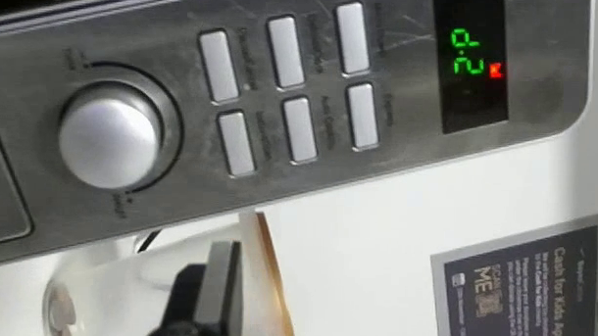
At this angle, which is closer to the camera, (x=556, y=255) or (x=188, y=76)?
(x=188, y=76)

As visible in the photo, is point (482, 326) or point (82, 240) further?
point (482, 326)

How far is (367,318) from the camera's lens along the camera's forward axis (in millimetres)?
919

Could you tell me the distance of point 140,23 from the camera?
220mm

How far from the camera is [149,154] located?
0.224 meters

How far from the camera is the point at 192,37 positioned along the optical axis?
22.4 centimetres

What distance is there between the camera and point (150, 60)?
0.737ft

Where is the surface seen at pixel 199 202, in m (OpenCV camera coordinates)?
(-0.034, 0.012, 0.247)

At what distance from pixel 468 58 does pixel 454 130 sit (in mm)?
26

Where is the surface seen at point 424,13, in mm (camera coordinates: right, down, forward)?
(40, -50, 231)

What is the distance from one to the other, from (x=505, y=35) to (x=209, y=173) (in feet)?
0.358

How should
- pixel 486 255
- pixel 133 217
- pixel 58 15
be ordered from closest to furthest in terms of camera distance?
pixel 58 15 < pixel 133 217 < pixel 486 255

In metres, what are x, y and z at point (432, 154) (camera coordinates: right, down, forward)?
(0.047, -0.005, 0.253)

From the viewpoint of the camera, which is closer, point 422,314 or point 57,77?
point 57,77

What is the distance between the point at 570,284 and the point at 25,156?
841 millimetres

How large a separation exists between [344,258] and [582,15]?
653 mm

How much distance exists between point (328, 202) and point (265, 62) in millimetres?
606

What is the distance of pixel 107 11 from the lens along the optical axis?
217 millimetres

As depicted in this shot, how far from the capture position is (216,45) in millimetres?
225

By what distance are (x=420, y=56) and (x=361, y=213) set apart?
613mm

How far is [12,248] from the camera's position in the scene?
24.3 centimetres

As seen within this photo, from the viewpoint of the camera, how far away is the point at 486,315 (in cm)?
94.0

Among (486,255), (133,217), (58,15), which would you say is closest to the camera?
(58,15)
